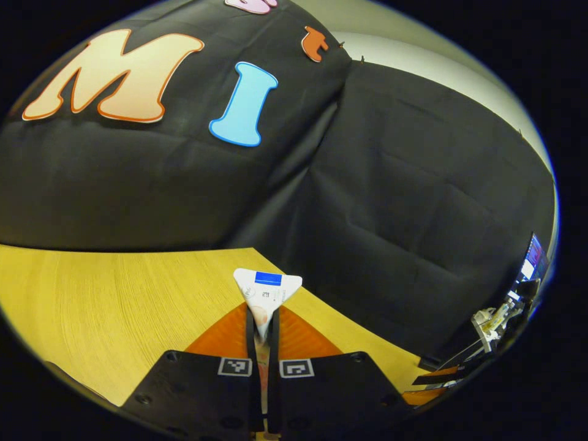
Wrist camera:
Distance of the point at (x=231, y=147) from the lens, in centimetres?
46 cm

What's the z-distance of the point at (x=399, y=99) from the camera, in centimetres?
67 cm

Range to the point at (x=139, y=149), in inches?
11 in

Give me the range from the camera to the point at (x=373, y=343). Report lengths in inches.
17 in

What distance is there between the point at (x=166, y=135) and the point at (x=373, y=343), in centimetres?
80 cm

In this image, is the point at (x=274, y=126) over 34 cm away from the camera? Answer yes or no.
Yes

